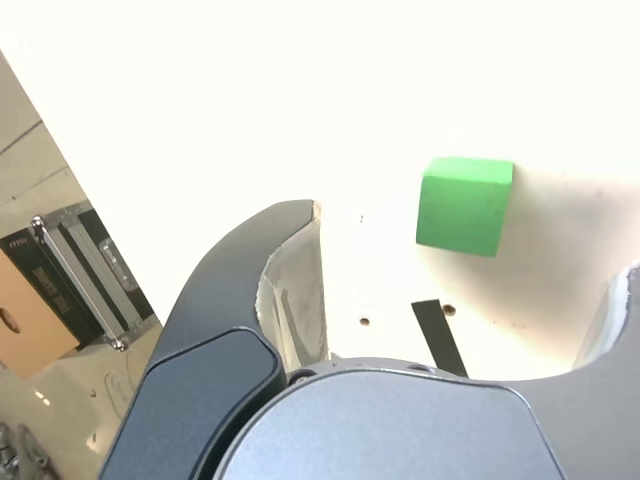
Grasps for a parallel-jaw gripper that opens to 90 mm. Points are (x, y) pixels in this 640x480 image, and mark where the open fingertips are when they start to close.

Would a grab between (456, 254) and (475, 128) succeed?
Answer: Yes

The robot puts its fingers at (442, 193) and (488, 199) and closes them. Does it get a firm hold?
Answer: No

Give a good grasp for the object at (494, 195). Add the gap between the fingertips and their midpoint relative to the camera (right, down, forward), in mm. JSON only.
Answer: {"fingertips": [[409, 189], [527, 204]], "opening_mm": 62, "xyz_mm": [81, -24, 212]}

